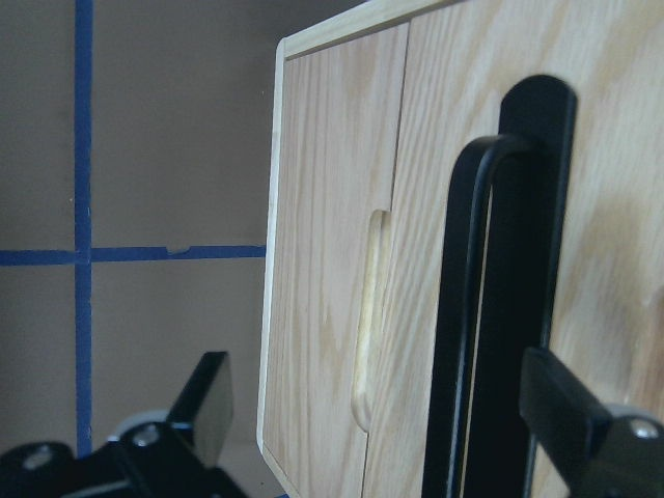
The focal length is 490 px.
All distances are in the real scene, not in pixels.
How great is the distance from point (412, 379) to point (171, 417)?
0.455ft

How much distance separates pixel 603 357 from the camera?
0.15 metres

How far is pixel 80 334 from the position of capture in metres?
0.33

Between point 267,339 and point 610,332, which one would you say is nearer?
point 610,332

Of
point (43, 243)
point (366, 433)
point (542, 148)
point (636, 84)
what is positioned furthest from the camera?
point (43, 243)

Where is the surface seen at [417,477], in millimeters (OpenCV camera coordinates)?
(35, 105, 222)

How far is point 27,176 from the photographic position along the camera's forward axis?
29.7 centimetres

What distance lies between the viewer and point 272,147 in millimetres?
367

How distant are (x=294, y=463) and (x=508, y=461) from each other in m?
0.21

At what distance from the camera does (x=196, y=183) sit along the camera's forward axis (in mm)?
348

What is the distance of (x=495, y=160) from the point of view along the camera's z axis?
152 mm

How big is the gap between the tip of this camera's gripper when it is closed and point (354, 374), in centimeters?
11.5

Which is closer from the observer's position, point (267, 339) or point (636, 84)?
point (636, 84)

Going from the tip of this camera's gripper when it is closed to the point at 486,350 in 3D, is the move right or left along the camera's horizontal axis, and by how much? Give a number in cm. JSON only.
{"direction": "right", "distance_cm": 4.1}

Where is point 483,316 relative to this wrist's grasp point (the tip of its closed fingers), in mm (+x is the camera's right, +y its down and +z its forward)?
(41, -13, 17)

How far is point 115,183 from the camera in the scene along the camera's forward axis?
0.32 meters

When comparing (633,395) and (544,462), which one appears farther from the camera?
(544,462)

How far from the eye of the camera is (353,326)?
270 millimetres

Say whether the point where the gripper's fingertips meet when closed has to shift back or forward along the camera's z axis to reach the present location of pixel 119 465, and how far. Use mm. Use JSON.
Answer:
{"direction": "back", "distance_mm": 67}

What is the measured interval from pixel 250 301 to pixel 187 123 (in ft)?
0.47

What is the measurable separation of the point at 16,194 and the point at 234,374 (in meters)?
0.20

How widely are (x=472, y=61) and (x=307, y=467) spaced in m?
0.27

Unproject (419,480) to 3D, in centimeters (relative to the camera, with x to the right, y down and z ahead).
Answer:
(3.6, 10.6, 22.1)

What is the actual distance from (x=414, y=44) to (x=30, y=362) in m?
0.31

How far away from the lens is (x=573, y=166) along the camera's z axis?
0.518ft

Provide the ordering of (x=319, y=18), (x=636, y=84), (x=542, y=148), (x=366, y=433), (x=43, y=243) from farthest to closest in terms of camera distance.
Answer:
(x=319, y=18) → (x=43, y=243) → (x=366, y=433) → (x=542, y=148) → (x=636, y=84)

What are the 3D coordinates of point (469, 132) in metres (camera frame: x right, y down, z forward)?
(0.051, -0.046, 0.193)
